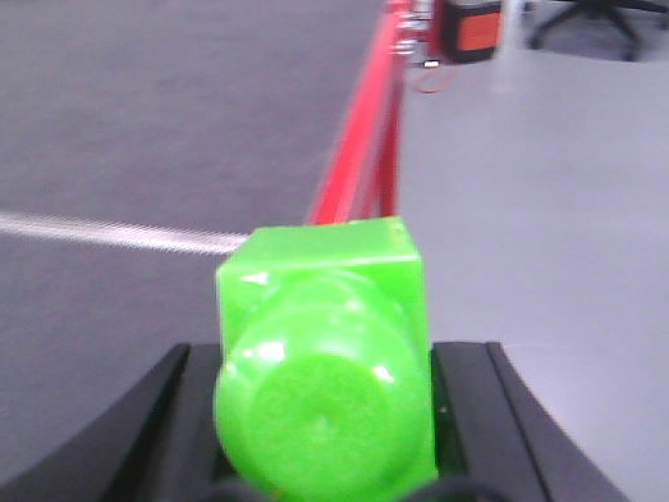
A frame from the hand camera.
Where along the depth axis is the green block at <322, 360>, counting from the camera?
8.9cm
how far the green block at <322, 360> from the surface at <658, 219>
199.2cm
Nearer to camera: the surface at <315, 500>, or the surface at <366, 53>?
the surface at <315, 500>
the surface at <581, 90> or the surface at <371, 246> nearer to camera
the surface at <371, 246>
If I'm looking through this camera, how far away is the surface at <647, 142>?
212.2cm
Tell me by how much the surface at <658, 219> is farther from the camera than the surface at <356, 48>.
85.0cm
